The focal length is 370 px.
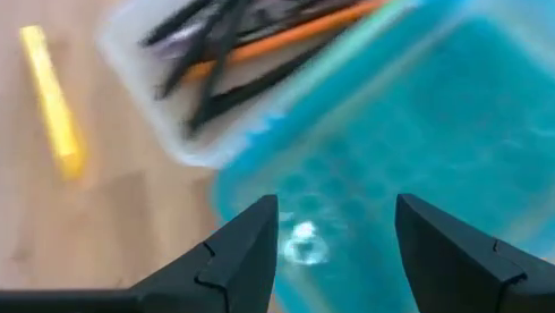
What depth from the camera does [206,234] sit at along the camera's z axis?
0.736 feet

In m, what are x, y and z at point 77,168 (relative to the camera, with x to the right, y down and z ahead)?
(-0.131, 0.008, 0.254)

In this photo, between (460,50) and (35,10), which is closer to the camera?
(460,50)

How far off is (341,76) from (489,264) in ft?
0.510

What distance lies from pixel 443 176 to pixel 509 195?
0.036 metres

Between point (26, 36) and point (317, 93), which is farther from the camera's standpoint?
point (26, 36)

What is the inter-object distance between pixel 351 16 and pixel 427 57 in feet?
0.174

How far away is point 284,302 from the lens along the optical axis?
203 mm

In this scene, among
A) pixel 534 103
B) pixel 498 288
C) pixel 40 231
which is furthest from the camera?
pixel 40 231

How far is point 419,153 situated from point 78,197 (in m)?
0.216

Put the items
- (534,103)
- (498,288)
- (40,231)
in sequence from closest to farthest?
(498,288)
(534,103)
(40,231)

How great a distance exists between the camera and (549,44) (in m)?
0.205

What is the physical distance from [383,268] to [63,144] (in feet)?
0.709

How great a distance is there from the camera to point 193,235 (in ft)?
0.741

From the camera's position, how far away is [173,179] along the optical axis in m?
0.238

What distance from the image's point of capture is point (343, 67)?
200 millimetres

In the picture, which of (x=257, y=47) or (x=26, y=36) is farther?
(x=26, y=36)

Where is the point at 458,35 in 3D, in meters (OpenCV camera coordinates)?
(0.113, -0.075, 0.219)

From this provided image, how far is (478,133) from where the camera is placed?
20.1 centimetres

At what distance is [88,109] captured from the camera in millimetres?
265

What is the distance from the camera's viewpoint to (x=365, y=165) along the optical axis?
0.212 meters

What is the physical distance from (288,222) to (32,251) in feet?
0.540

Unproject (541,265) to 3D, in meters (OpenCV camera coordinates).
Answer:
(0.047, 0.020, 0.061)
